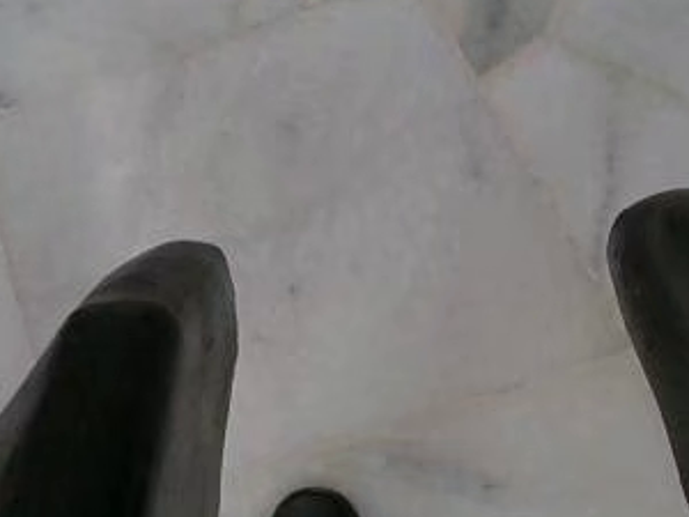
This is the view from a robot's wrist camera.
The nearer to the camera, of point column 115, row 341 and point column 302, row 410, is point column 115, row 341.
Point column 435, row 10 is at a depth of 66.9 centimeters.
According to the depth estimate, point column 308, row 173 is 66.2 centimeters from the camera.
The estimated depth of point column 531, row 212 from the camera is 64.7 centimeters.
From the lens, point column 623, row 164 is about 64.8 centimeters away.
